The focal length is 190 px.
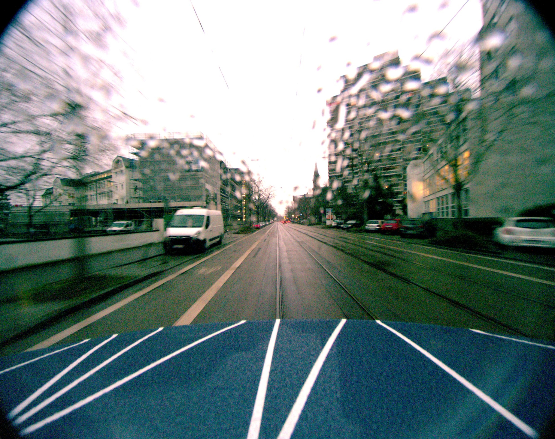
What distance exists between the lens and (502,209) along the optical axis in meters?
17.3

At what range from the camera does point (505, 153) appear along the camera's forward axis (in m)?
17.1

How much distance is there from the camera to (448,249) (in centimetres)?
981

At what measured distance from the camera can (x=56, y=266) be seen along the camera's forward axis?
25.2 feet

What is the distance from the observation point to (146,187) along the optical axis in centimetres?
4377

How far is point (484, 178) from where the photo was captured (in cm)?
1774

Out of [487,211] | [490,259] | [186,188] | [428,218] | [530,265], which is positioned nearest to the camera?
[530,265]

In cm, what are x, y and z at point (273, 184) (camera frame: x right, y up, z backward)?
(-125, 948, -4995)

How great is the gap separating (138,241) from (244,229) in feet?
59.2

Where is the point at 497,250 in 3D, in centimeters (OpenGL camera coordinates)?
(1079, -140, -961)

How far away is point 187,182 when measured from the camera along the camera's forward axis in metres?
46.1

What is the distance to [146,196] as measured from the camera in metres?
44.2

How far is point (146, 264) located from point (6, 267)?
150 inches

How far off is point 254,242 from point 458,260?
11.8m

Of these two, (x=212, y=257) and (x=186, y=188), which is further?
(x=186, y=188)

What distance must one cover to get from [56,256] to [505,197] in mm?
30544

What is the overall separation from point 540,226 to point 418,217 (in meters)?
31.0

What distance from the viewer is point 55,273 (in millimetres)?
6764

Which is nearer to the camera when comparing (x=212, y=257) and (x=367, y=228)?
(x=212, y=257)

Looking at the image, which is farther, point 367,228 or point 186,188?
point 186,188

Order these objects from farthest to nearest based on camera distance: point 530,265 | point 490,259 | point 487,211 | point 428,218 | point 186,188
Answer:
point 186,188 > point 428,218 > point 487,211 > point 490,259 > point 530,265

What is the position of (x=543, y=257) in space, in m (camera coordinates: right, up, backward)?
(10.41, -1.40, -7.65)

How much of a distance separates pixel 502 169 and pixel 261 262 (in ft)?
76.6
